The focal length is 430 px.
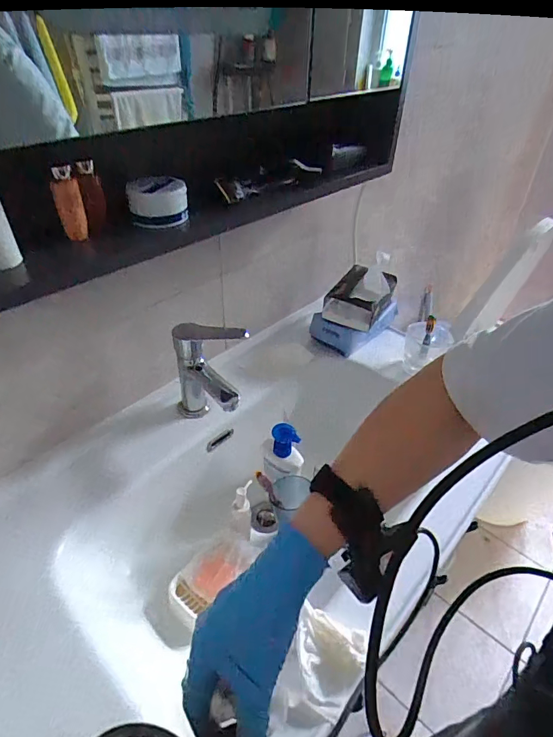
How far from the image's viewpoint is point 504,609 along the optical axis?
1.267 meters

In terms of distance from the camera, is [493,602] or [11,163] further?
[493,602]

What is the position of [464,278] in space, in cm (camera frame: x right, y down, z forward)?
(74.2, -35.3, 171.6)

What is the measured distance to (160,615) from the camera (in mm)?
601

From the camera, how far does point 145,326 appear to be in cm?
68.8

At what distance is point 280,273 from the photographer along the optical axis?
2.906 ft

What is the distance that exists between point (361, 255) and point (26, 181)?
1011 millimetres

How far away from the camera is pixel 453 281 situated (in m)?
1.681

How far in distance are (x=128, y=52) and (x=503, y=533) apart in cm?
212.4

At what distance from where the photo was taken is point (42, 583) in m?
0.564

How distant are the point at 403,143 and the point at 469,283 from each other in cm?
100.0

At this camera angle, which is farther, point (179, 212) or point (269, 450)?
point (269, 450)

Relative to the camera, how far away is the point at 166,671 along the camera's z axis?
559 millimetres

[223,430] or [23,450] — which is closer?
[23,450]

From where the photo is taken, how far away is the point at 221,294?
77.0 cm

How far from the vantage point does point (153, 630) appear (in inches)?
23.26

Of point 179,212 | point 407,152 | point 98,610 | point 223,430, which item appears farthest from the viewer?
point 407,152

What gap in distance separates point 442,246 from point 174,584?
4.359 ft

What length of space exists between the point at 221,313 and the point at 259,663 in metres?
0.589

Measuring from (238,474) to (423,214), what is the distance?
3.108ft

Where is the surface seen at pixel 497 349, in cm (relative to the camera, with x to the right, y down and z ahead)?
(16.4, -1.4, 32.2)

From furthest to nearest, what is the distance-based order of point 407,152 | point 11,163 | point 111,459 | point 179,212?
point 407,152
point 111,459
point 179,212
point 11,163

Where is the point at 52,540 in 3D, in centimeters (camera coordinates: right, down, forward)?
(-30.8, 23.6, 59.7)
